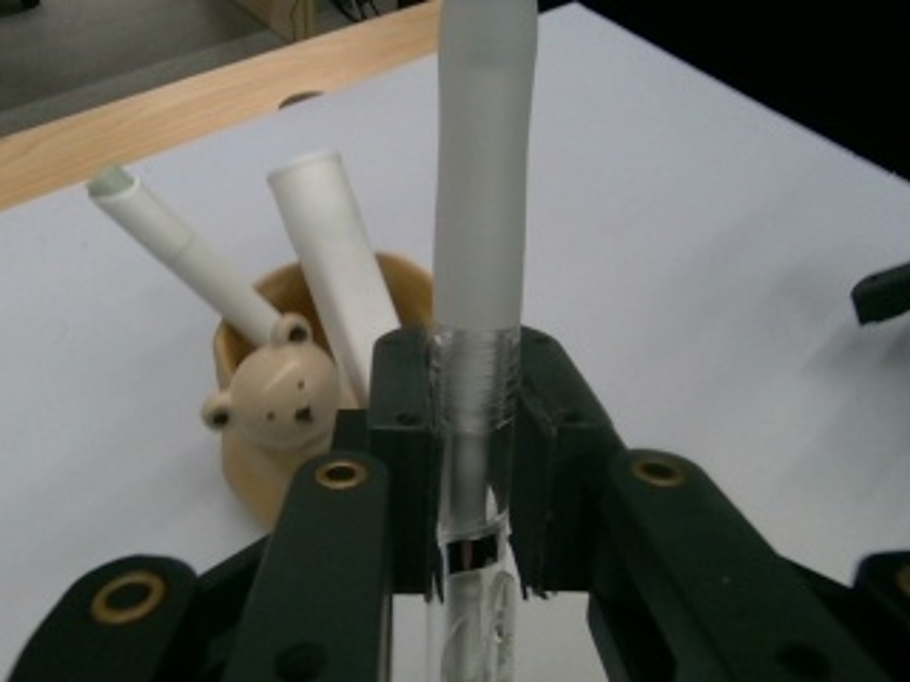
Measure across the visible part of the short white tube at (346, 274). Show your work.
Real span ≈ 2.1 cm
Opposite edges: (311, 288), (375, 264)
Apparent span = √((375 − 311)² + (288 − 264)²) = 68 px
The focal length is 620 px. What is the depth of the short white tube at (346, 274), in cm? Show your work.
Distance = focal length × real span / apparent span = 620 × 2.1 / 68 = 19.1 cm
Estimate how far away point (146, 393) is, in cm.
26.2
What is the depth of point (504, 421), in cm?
8.5
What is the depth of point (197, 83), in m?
0.443
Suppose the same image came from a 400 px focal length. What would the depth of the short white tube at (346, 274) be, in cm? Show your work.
Distance = focal length × real span / apparent span = 400 × 2.1 / 68 = 12.4 cm
